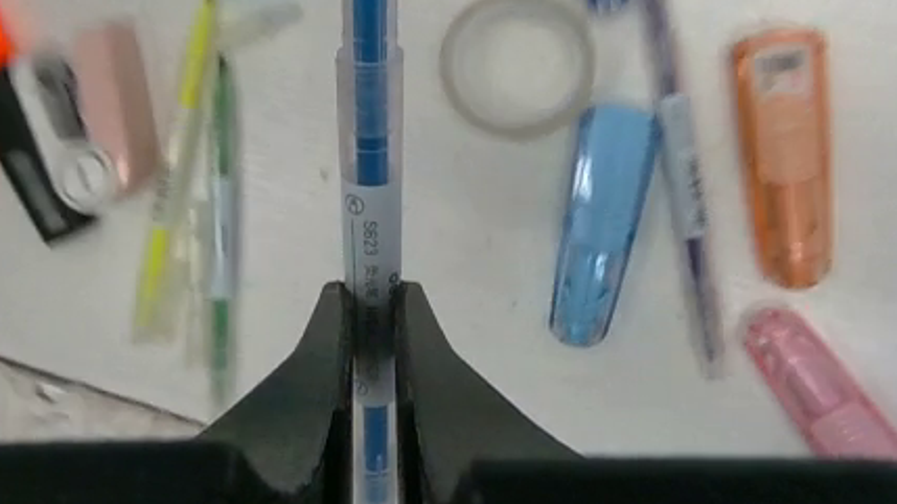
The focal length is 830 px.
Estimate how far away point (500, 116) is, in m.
0.292
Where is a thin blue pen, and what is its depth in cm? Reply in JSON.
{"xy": [674, 103], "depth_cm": 27.6}
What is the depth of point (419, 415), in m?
0.087
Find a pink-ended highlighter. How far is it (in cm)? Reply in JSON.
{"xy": [833, 410], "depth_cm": 27.1}
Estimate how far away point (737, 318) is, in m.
0.284
